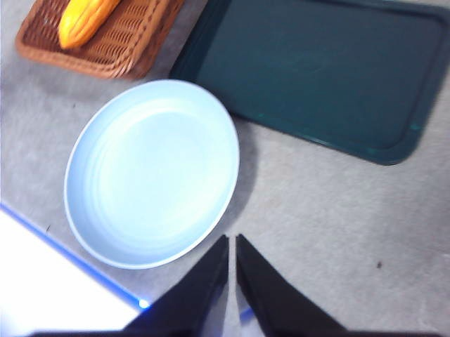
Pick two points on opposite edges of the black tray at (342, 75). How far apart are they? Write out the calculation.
True span ≈ 26.8 cm
Edge pixels: (200, 16), (435, 93)
Apparent span = sqrt((435 - 200)^2 + (93 - 16)^2) = 247 px
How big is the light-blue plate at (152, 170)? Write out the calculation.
True span ≈ 19.6 cm
Edge pixels: (81, 244), (221, 104)
Apparent span = sqrt((221 - 81)^2 + (244 - 104)^2) = 198 px
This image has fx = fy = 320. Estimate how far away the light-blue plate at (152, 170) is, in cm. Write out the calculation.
Depth = focal length * true span / apparent span = 320 * 19.6 / 198 = 31.7 cm
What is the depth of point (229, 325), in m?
0.275
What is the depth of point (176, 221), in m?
0.318
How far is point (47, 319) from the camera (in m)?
0.332
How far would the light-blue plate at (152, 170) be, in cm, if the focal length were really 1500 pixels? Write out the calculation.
Depth = focal length * true span / apparent span = 1500 * 19.6 / 198 = 148.5 cm
